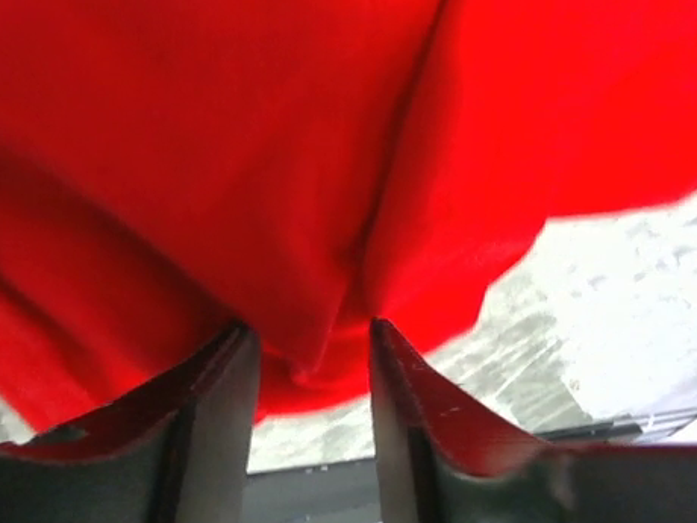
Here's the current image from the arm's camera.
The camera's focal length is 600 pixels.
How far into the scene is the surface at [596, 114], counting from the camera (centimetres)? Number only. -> 14.1
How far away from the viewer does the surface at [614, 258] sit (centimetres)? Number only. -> 28.2
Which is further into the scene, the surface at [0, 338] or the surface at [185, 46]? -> surface at [0, 338]
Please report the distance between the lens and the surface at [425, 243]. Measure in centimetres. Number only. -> 13.8
